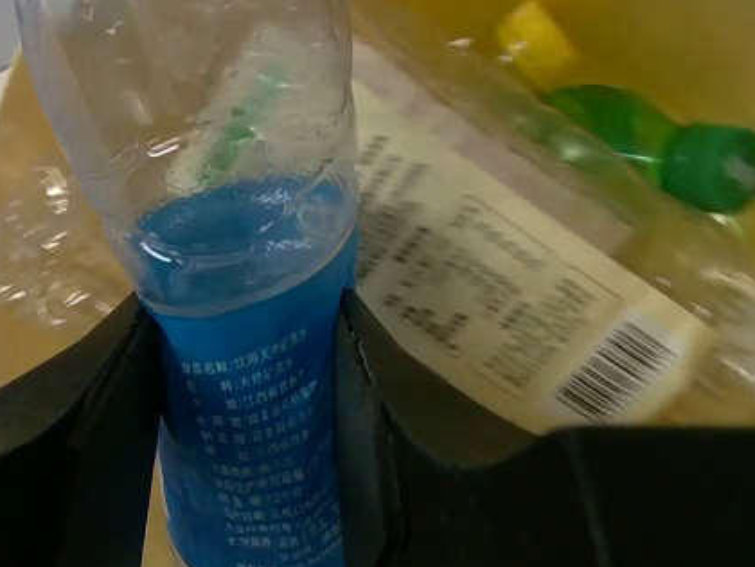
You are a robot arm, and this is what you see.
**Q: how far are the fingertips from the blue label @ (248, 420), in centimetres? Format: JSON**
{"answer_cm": 3.5}

